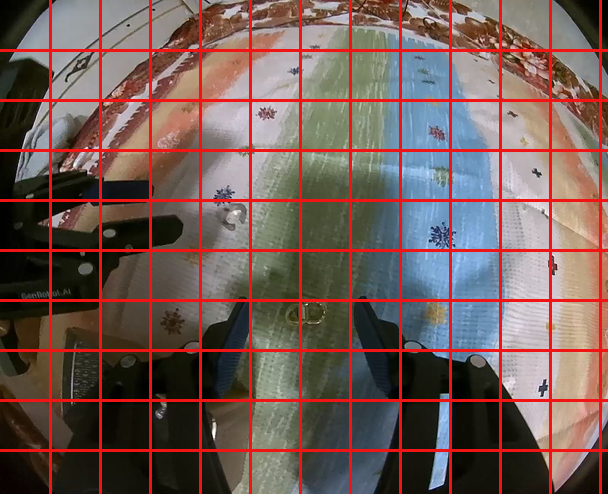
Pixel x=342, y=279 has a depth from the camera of 15.8 centimetres.
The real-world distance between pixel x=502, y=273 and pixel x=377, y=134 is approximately 17.1 centimetres.
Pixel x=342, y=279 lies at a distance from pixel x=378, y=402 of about 8.8 centimetres.
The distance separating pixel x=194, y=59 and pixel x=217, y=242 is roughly 52.9 centimetres.
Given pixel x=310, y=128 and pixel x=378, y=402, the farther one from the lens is pixel x=310, y=128.
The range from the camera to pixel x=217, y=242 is 18.2 centimetres.
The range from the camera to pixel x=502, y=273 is 13.6 centimetres.
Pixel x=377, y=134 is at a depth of 20.3 centimetres.
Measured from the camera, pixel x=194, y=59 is 38.0 centimetres away.
